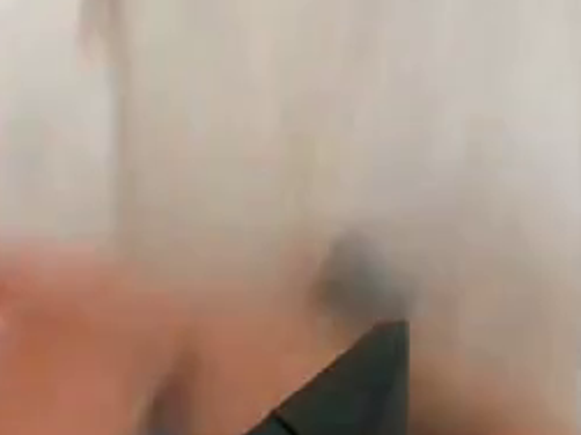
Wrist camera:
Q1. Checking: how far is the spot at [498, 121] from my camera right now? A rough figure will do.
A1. 21 cm

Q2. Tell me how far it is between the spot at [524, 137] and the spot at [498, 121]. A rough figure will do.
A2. 1 cm

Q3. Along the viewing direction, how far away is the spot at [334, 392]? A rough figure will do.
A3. 8 cm

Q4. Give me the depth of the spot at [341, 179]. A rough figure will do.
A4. 23 cm

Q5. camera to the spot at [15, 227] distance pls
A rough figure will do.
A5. 25 cm

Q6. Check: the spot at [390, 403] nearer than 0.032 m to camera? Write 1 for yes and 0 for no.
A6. 0

